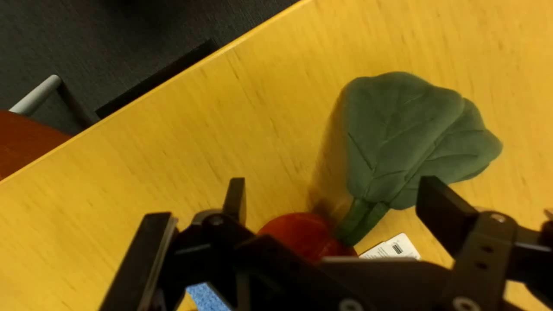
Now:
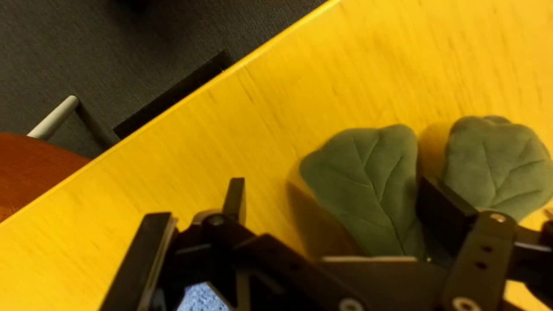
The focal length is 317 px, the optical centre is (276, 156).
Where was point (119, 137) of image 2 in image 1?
[101, 118]
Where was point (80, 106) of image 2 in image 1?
[62, 86]
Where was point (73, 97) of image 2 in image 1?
[55, 77]
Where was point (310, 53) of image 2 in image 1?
[289, 40]
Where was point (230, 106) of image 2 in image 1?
[219, 82]
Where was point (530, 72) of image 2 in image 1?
[465, 67]
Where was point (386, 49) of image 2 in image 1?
[351, 41]
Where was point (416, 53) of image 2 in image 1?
[376, 46]
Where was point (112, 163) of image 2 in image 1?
[112, 127]
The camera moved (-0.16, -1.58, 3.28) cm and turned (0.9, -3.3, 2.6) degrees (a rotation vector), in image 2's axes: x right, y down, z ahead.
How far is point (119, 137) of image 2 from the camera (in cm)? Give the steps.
Match in image 1: (101, 118)
Lens distortion: small
Without the rotation = (101, 118) rotated by (-0.9, 3.3, -2.6) degrees = (123, 131)
Parallax in y = 131 - 137 = -6 px, too small to triangulate
Depth by eye: about 102.1 cm
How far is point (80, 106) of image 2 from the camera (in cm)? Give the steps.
Match in image 1: (62, 86)
Lens distortion: small
Without the rotation = (62, 86) rotated by (-0.9, 3.3, -2.6) degrees = (86, 103)
Parallax in x = 86 - 80 = 6 px, too small to triangulate
Depth by eye: about 99.6 cm
